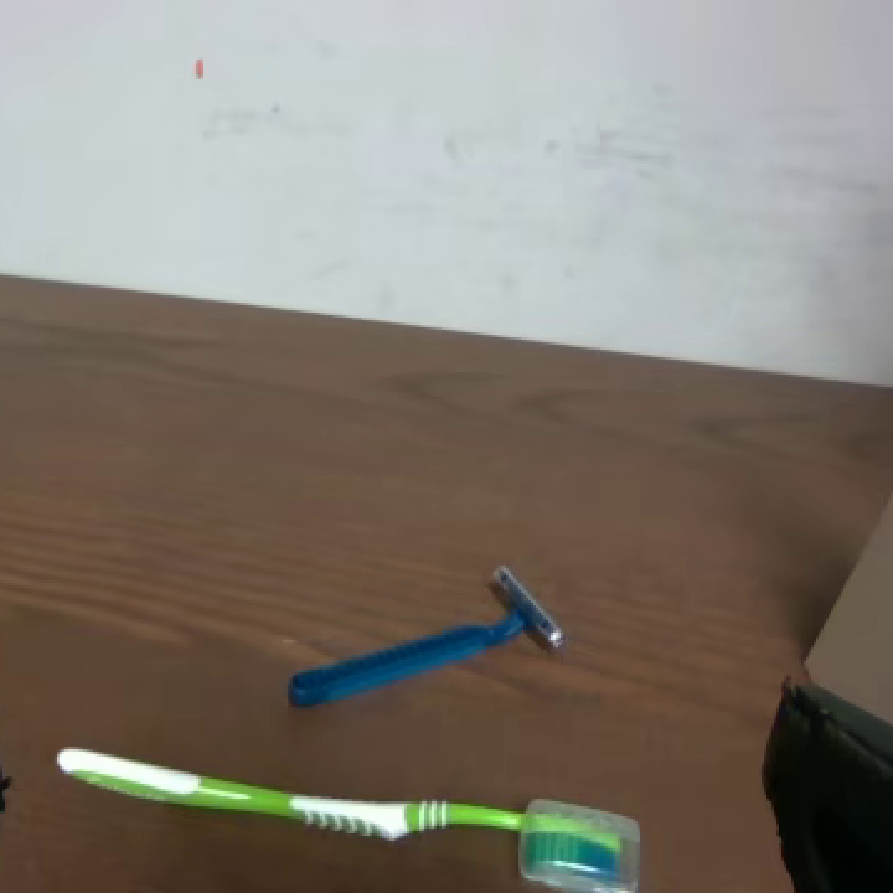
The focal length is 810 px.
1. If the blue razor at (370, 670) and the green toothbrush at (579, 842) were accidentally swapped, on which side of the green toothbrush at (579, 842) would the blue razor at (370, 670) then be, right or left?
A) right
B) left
A)
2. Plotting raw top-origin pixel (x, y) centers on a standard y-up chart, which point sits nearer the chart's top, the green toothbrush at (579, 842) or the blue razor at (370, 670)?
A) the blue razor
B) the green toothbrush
B)
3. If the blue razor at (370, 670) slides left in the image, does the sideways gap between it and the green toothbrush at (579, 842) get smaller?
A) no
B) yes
A)
